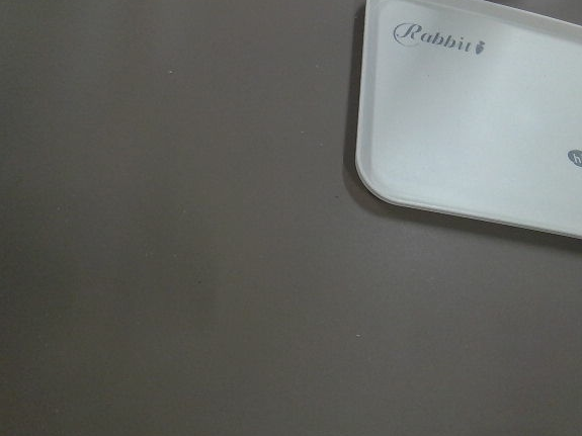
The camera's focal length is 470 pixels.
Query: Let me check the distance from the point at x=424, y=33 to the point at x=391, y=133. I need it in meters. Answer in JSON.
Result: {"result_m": 0.116}
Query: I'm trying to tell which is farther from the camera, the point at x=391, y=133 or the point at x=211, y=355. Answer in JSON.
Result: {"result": "point at x=391, y=133"}
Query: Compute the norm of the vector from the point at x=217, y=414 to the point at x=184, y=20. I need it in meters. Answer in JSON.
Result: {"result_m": 0.297}
